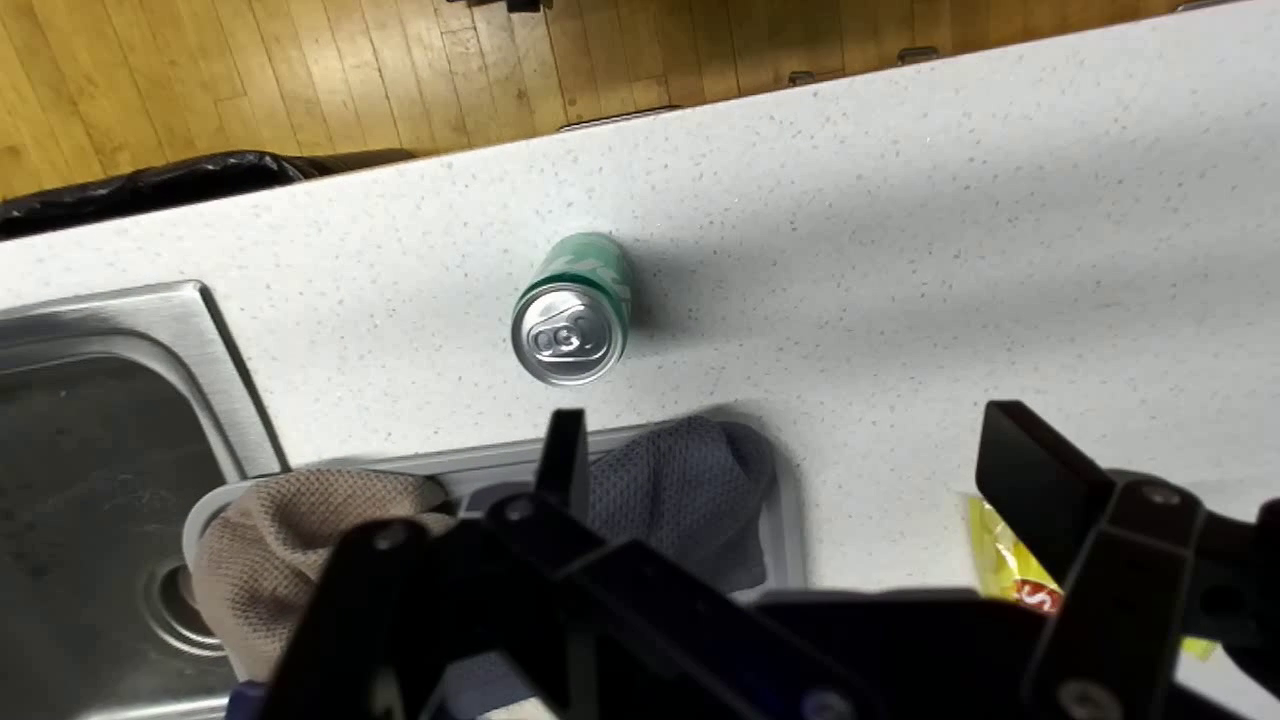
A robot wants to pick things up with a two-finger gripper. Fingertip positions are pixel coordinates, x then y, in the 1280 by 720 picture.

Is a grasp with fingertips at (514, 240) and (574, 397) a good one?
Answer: Yes

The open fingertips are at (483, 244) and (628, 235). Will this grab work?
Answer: No

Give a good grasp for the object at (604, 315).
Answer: [[503, 287], [645, 336]]

